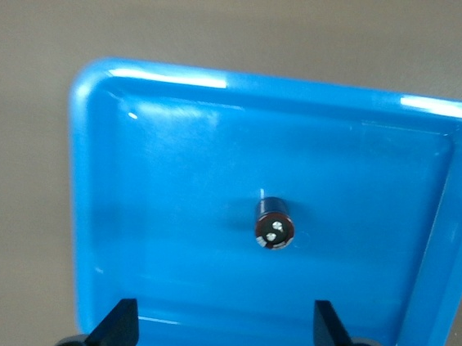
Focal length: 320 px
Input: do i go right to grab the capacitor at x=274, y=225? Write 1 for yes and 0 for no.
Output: 1
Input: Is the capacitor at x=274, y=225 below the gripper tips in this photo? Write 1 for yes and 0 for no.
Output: 0
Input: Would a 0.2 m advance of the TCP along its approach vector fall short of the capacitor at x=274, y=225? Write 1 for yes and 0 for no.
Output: 0
